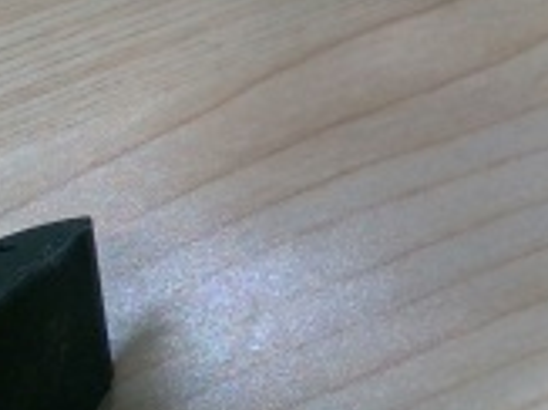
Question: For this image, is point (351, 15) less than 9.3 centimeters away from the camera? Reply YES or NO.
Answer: NO

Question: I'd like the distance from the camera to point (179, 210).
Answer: 15.1 centimeters

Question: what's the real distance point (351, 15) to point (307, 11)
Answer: 1.0 centimeters

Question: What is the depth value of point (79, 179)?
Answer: 15.7 centimeters

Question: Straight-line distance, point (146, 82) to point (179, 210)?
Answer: 3.4 centimeters

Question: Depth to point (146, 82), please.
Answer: 16.7 centimeters

